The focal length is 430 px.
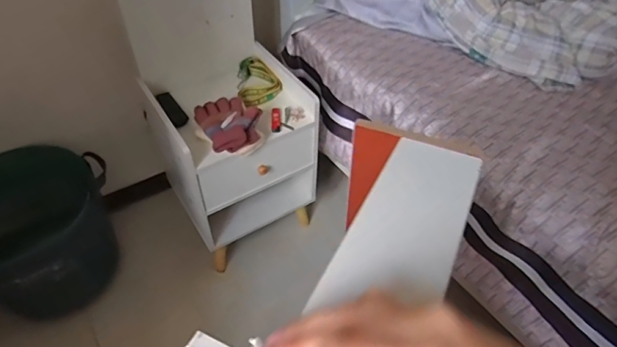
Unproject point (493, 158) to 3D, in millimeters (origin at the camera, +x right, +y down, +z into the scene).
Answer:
(327, -26, 768)

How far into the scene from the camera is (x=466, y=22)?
3.059 ft

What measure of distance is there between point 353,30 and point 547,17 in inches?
16.83

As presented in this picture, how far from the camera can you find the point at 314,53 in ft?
3.431

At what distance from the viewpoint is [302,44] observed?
3.556ft

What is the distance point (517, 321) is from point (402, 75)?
1.786 feet

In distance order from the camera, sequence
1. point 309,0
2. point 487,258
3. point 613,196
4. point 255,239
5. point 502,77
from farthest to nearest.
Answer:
point 255,239, point 309,0, point 502,77, point 487,258, point 613,196

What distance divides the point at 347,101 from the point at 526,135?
38.3 cm

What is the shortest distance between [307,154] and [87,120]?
524mm

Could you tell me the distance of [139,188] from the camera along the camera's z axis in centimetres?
113.5

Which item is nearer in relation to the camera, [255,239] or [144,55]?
[144,55]

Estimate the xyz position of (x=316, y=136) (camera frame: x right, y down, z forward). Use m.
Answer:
(0.019, -0.090, 1.052)

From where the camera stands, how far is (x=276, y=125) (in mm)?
987

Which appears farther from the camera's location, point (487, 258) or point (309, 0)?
point (309, 0)

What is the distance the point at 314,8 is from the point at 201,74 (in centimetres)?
32.4

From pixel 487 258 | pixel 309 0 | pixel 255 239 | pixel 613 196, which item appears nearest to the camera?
pixel 613 196

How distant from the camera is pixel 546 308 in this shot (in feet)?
2.472

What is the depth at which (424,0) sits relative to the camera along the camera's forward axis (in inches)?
39.16

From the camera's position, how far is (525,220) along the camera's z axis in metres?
0.730

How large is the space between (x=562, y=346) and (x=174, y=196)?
37.29 inches

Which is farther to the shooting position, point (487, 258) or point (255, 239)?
point (255, 239)

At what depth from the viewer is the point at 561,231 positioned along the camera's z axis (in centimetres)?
68.6

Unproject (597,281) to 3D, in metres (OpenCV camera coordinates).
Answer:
(0.430, 0.161, 0.647)
